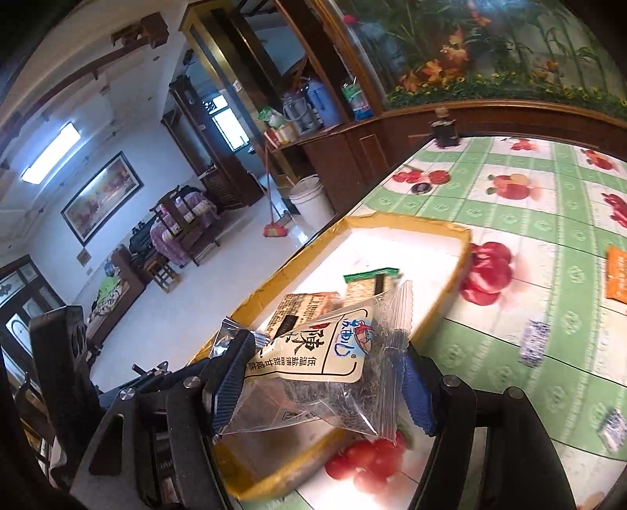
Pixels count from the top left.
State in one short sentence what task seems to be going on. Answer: The gripper seems to be moving small packaged items into or out of a tray on the table.
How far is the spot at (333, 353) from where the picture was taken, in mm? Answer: 88
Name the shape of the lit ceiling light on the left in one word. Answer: Rectangular
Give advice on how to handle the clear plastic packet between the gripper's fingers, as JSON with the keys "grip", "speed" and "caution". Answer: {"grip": "gentle but secure", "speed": "slow", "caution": "avoid crushing the contents or tearing the plastic"}
